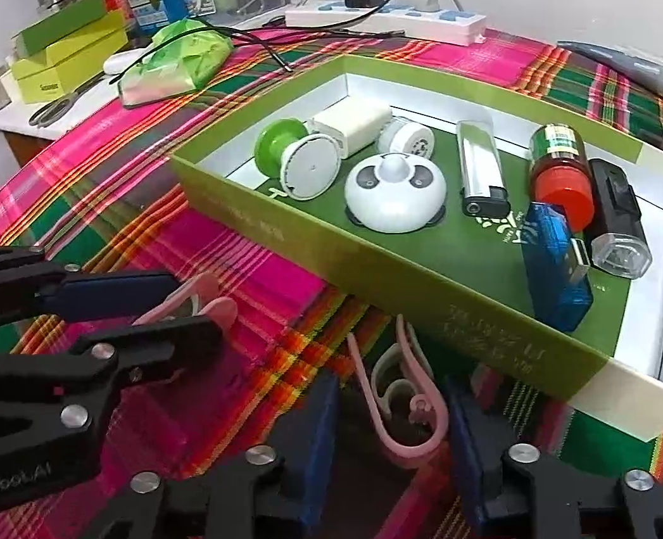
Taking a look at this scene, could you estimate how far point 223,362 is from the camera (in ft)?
0.46

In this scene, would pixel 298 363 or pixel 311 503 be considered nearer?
pixel 311 503

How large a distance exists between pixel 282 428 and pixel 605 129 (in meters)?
0.21

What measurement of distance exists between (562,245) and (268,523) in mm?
129

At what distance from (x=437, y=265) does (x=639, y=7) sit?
551 millimetres

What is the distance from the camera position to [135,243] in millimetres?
192

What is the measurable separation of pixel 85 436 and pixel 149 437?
6.1 centimetres

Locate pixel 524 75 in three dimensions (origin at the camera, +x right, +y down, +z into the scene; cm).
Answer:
(17.0, -18.3, 29.5)

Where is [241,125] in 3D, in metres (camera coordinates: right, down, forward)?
(-0.053, -0.081, 0.207)

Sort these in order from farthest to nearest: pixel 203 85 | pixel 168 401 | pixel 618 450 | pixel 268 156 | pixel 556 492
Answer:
pixel 203 85 > pixel 268 156 > pixel 168 401 > pixel 618 450 > pixel 556 492

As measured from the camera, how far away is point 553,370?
0.334 ft

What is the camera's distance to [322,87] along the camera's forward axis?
24.3cm

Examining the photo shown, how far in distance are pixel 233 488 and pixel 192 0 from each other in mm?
720

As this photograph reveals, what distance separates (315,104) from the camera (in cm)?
24.6

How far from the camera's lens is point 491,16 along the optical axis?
18.52 inches

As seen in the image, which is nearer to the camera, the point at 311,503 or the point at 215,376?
the point at 311,503

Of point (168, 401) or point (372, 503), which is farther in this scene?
point (168, 401)

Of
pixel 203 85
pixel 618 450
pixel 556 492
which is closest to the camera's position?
pixel 556 492

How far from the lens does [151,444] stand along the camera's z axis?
122 millimetres

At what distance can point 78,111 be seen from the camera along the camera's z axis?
1.298ft

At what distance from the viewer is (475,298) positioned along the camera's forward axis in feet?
0.34

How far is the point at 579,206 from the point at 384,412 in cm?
11.7

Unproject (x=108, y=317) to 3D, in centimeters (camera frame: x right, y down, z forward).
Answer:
(-9.1, 1.8, 13.9)
